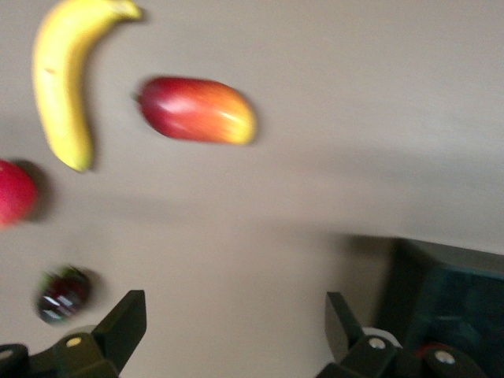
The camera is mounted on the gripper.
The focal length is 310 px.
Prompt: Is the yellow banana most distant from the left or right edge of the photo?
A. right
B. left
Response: A

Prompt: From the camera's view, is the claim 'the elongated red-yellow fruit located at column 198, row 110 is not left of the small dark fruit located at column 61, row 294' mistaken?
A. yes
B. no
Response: B

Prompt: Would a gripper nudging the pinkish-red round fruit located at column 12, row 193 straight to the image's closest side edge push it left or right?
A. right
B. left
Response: B

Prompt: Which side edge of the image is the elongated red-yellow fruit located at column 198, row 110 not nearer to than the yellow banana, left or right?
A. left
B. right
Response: A

